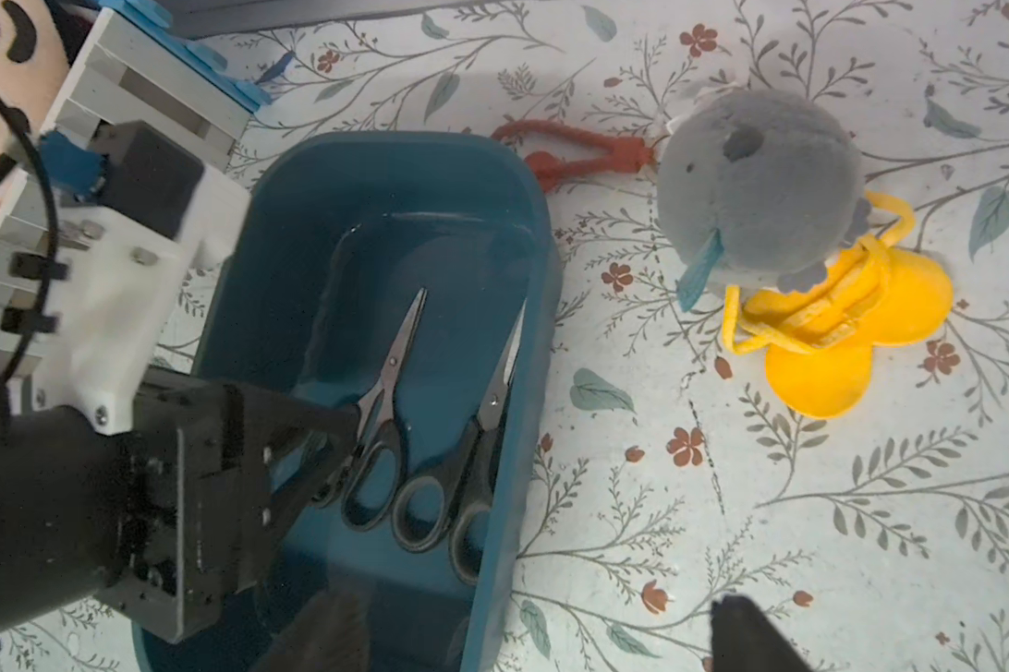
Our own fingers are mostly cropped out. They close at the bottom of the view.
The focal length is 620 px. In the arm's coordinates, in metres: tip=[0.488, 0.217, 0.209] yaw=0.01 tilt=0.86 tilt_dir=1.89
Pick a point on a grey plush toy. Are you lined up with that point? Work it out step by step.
Grey plush toy: pixel (761, 163)
Where the gripper would land, going straight down: (678, 560)
Error right in the image: about 0.047 m
Error up in the image: about 0.128 m
Image right, in the arm's axes = (cos(yaw), sin(yaw)) = (cos(0.01), sin(0.01)) = (1.000, 0.010)
Image up, in the arm's axes = (-sin(yaw), cos(yaw)) = (-0.010, 1.000)
Move = error right * image right + error up * image up = 0.047 * (1.000, 0.010) + 0.128 * (-0.010, 1.000) = (0.046, 0.128) m
New position = tip + move = (0.488, 0.217) + (0.046, 0.128) = (0.534, 0.345) m
Length of the move = sqrt(0.046^2 + 0.128^2) = 0.136 m
Lined up (within 0.02 m)? 0.136 >= 0.02, so no
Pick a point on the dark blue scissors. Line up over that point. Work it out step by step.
Dark blue scissors: pixel (466, 467)
Where the gripper would land, going straight down: (678, 560)
Error right in the image: about -0.099 m
Error up in the image: about 0.037 m
Image right, in the arm's axes = (cos(yaw), sin(yaw)) = (cos(0.01), sin(0.01)) = (1.000, 0.010)
Image up, in the arm's axes = (-sin(yaw), cos(yaw)) = (-0.010, 1.000)
Move = error right * image right + error up * image up = -0.099 * (1.000, 0.010) + 0.037 * (-0.010, 1.000) = (-0.099, 0.036) m
New position = tip + move = (0.488, 0.217) + (-0.099, 0.036) = (0.389, 0.253) m
Length of the move = sqrt((-0.099)^2 + 0.036^2) = 0.105 m
Already lined up (within 0.02 m)? 0.105 >= 0.02, so no
